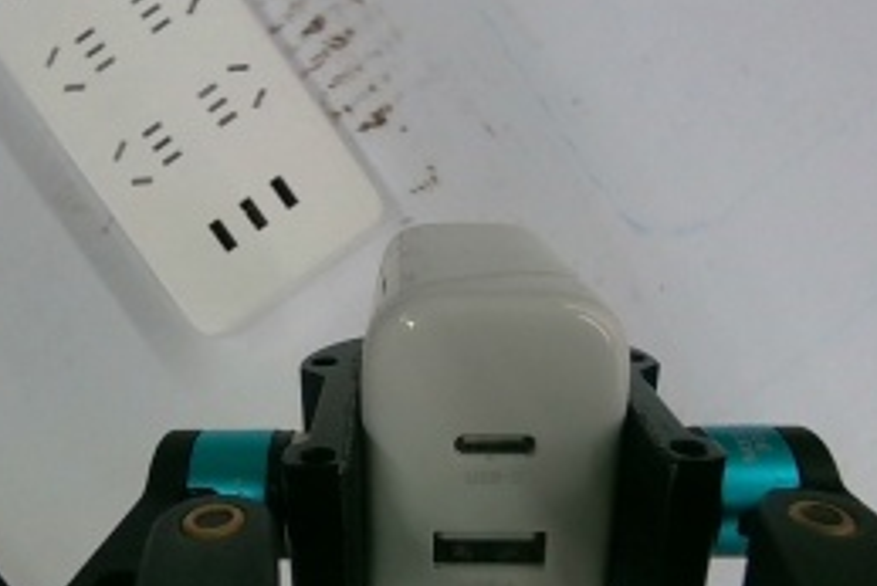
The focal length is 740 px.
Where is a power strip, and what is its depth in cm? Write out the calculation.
Pixel: (130, 38)
Opposite edges: (70, 152), (257, 17)
Size in pixels = √((257 − 70)² + (152 − 17)²) = 231 px
True size ≈ 8.5 cm
Depth = focal length × true size ÷ size in pixels = 740 × 8.5 ÷ 231 = 27.2 cm
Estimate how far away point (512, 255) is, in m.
0.10
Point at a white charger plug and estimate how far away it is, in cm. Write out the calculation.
Pixel: (499, 353)
Opposite edges: (370, 452), (617, 452)
Size in pixels = 617 − 370 = 247 px
True size ≈ 2.9 cm
Depth = focal length × true size ÷ size in pixels = 740 × 2.9 ÷ 247 = 8.7 cm
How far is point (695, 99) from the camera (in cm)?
31.3
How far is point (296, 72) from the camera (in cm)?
30.2
